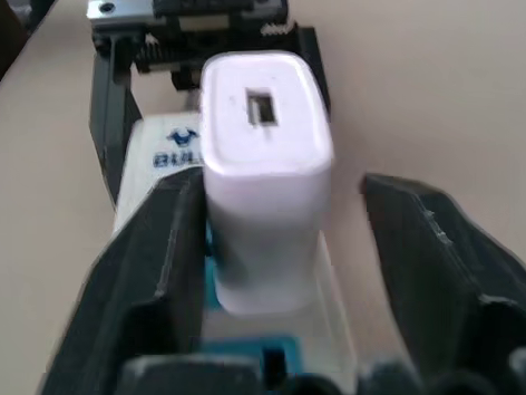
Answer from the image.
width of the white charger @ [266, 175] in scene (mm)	25
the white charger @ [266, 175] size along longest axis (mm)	62
